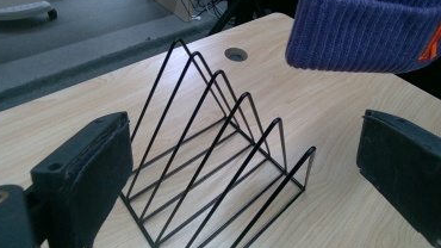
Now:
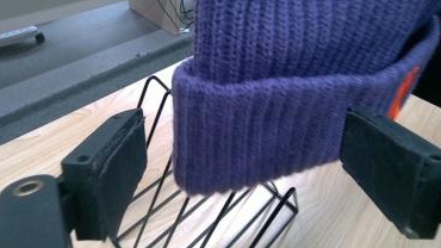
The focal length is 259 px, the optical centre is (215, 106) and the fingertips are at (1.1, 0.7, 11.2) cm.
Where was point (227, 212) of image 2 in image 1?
[234, 186]
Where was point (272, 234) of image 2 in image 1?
[278, 208]
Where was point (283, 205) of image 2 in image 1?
[287, 183]
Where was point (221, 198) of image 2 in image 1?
[229, 172]
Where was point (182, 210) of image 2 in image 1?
[194, 179]
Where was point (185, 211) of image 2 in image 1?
[196, 180]
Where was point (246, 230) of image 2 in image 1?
[252, 203]
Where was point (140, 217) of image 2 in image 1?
[153, 180]
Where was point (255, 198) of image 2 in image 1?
[263, 174]
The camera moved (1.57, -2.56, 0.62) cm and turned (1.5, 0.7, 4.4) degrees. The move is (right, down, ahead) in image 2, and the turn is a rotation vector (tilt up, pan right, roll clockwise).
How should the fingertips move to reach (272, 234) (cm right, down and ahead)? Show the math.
Same point in image 1: (278, 208)
Lens distortion: small
With the camera's turn undone = (278, 208) rotated by (-1.5, -0.7, -4.4) degrees = (283, 211)
Disparity in y = 211 - 234 = -23 px
Pixels from centre = 211 - 106 = 105 px
Depth = (focal length * move down - pixels from centre * move ahead) / disparity = (259 * (-2.56) - 105 * 0.62) / (-23) = (-663.04 - 65.1) / (-23) = -728.14 / (-23) = 31.7 cm
Right of the camera = (x - centre x) * depth / focal length = (272 - 215) * 31.7 / 259 = 7.0 cm
Down from the camera = (y - centre y) * depth / focal length = (234 - 106) * 31.7 / 259 = 15.7 cm
Offset = (right, down, depth) - fingertips = (7.0, 15.7, 31.7) - (1.1, 0.7, 11.2) = (5.9, 15.0, 20.5) cm
Between the fingers? no
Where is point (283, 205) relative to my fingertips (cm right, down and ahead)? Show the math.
Same point in image 1: (287, 183)
Lens distortion: small
With the camera's turn undone = (287, 183) rotated by (-1.5, -0.7, -4.4) degrees = (290, 184)
Disparity in y = 184 - 205 = -21 px
Pixels from centre = 184 - 106 = 78 px
Depth = (focal length * move down - pixels from centre * move ahead) / disparity = (259 * (-2.56) - 78 * 0.62) / (-21) = (-663.04 - 48.36) / (-21) = -711.4 / (-21) = 33.9 cm
Right of the camera = (x - centre x) * depth / focal length = (283 - 215) * 33.9 / 259 = 8.9 cm
Down from the camera = (y - centre y) * depth / focal length = (205 - 106) * 33.9 / 259 = 13.0 cm
Offset = (right, down, depth) - fingertips = (8.9, 13.0, 33.9) - (1.1, 0.7, 11.2) = (7.8, 12.3, 22.7) cm
Between the fingers? no
